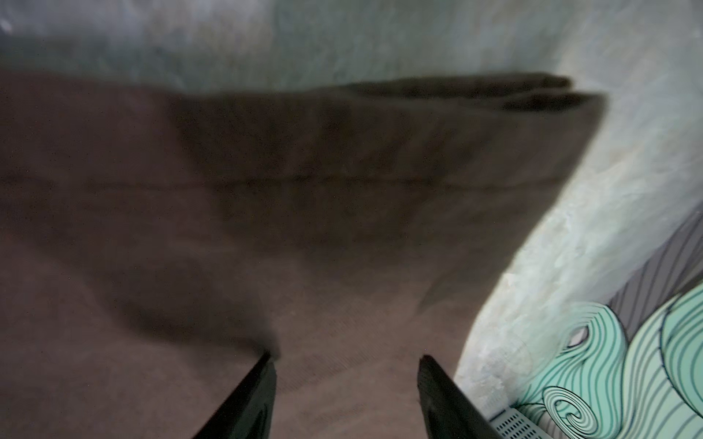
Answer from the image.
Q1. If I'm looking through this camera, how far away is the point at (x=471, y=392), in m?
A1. Roughly 0.350 metres from the viewpoint.

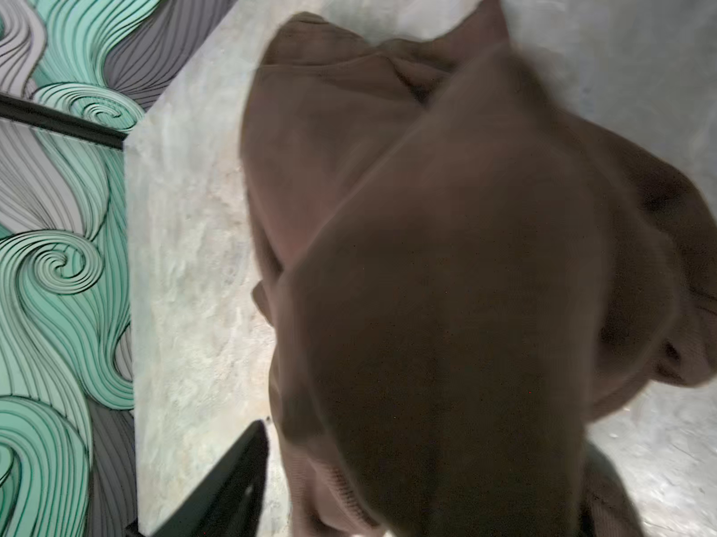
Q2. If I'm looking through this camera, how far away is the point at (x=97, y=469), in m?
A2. Roughly 0.564 metres from the viewpoint.

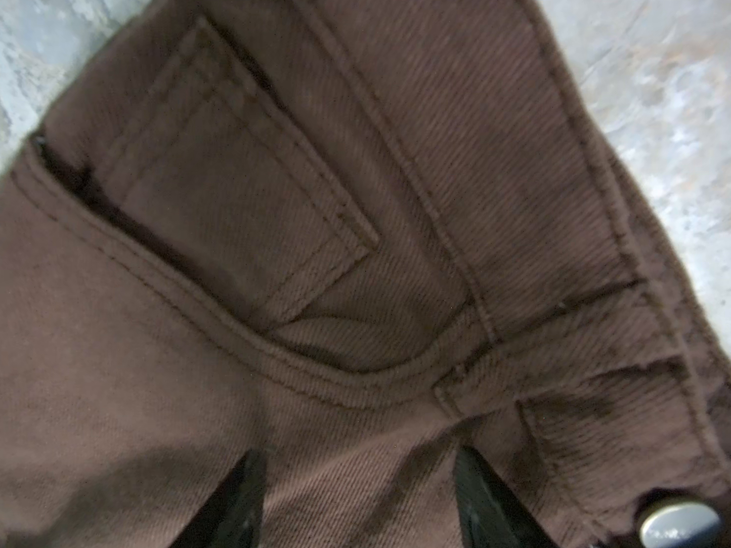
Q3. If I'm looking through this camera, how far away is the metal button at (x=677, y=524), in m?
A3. Roughly 0.085 metres from the viewpoint.

